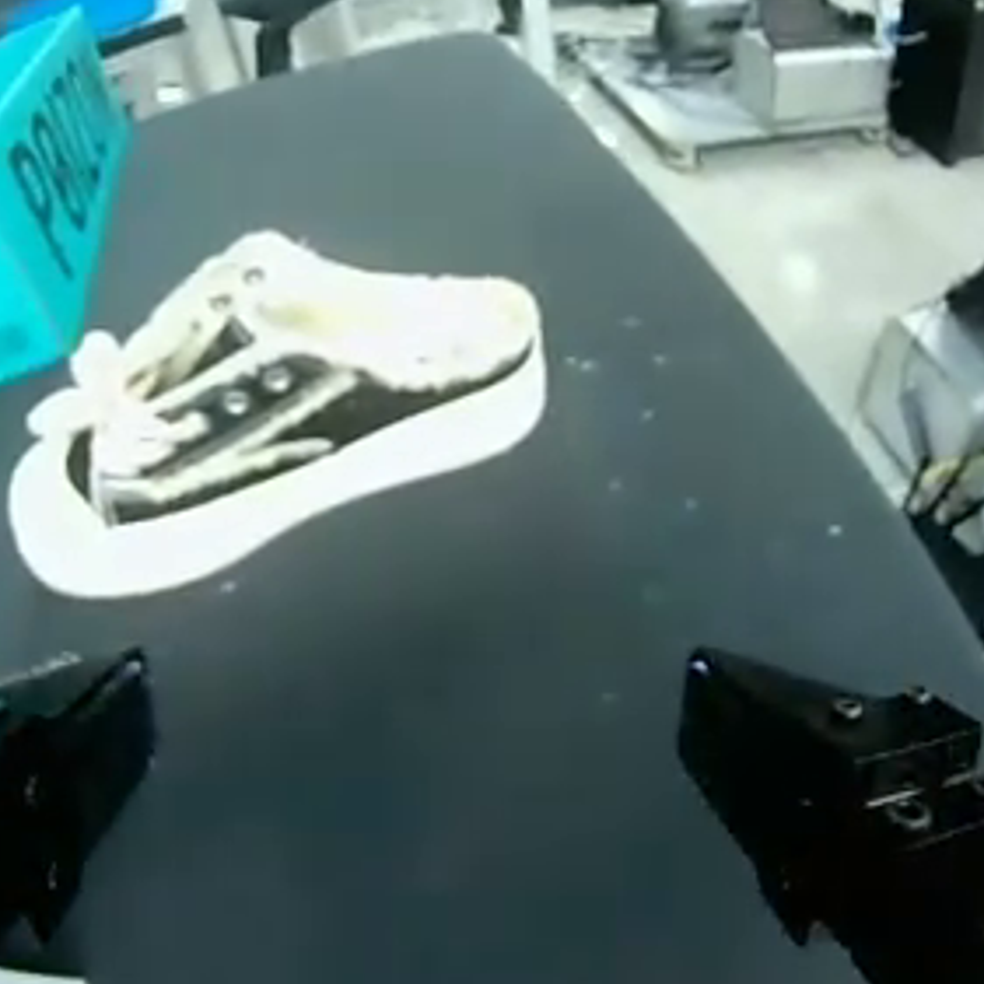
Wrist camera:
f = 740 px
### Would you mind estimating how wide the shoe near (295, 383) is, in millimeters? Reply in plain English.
The estimated width of the shoe near (295, 383) is 121 millimeters.

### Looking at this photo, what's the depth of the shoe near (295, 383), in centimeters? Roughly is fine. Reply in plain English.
The estimated depth of the shoe near (295, 383) from the camera is 27 centimeters.

